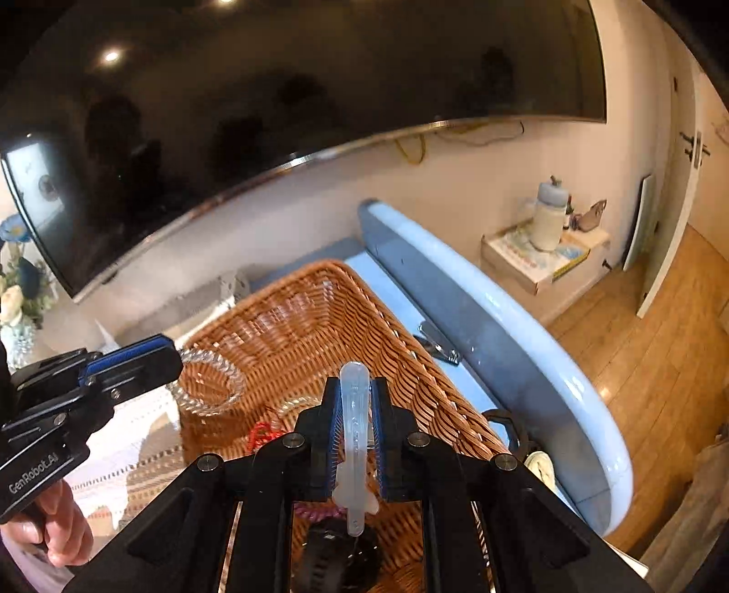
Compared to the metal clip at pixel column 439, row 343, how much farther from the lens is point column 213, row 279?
Point column 213, row 279 sits 4.3 inches further back.
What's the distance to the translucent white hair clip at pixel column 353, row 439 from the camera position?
Somewhere near 4.2 inches.
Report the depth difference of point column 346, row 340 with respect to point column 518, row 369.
Around 3.8 inches deeper.
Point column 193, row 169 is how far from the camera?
Maybe 7.5 inches.
